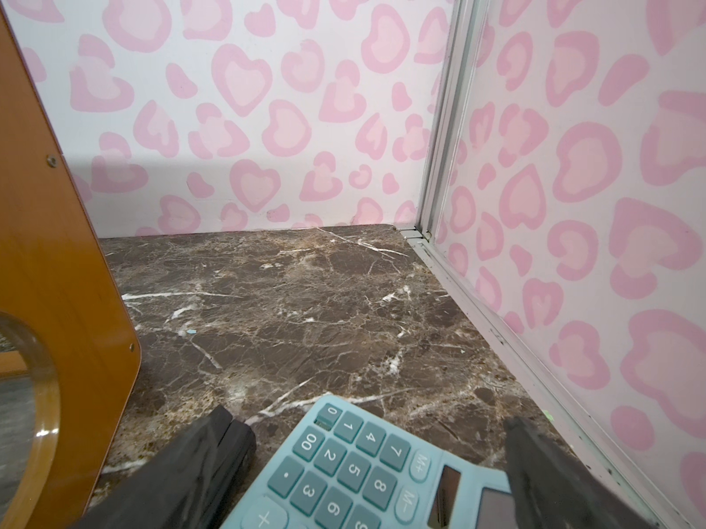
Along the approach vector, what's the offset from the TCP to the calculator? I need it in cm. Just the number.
4.1

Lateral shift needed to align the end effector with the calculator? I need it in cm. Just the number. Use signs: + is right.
-0.5

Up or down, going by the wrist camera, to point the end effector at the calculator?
down

